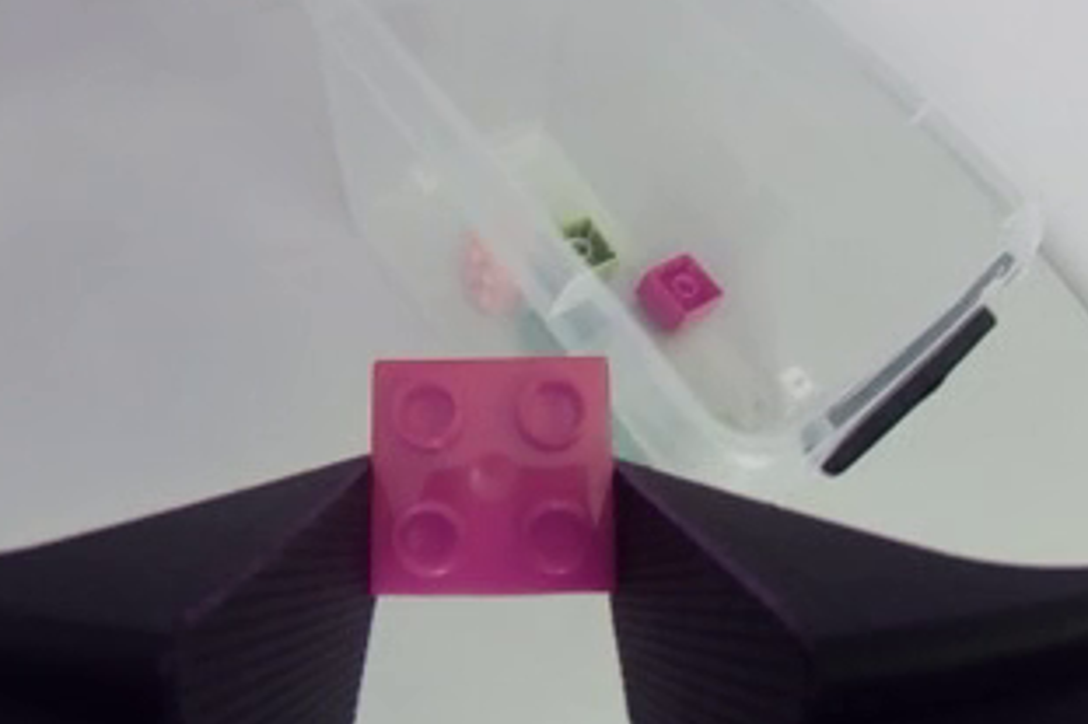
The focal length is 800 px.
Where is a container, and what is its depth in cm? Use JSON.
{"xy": [592, 78], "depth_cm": 42.9}
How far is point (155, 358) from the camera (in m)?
0.36
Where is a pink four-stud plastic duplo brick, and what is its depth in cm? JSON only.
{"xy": [491, 428], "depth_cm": 10.3}
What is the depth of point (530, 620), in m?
0.32
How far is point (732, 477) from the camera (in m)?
0.19
